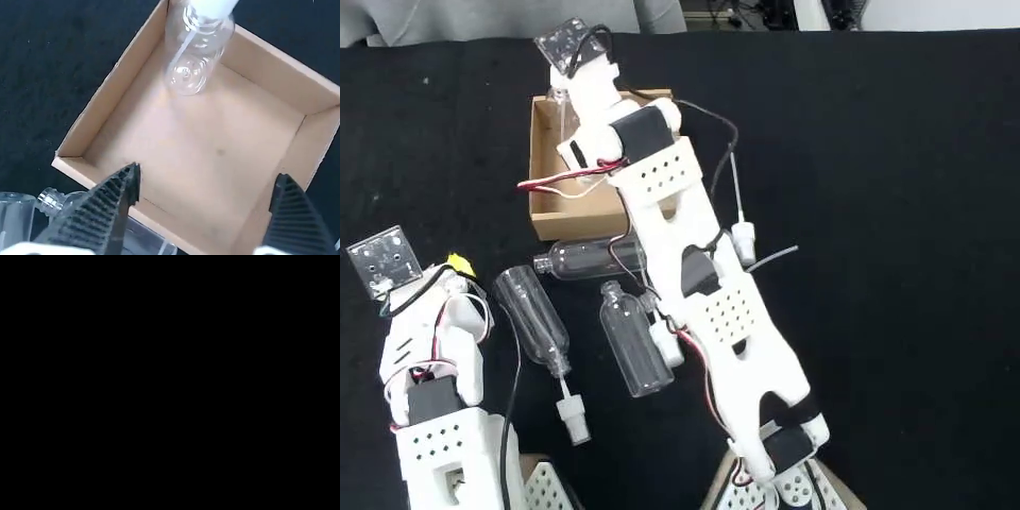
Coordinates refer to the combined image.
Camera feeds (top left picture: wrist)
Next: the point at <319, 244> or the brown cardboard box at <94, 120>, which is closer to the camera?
point at <319, 244>
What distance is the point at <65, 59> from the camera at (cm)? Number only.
24.1
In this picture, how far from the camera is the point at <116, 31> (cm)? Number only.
24.3
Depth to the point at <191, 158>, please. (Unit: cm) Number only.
23.3
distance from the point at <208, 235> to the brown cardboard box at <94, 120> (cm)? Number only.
13.5
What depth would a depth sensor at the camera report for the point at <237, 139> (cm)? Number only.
23.6
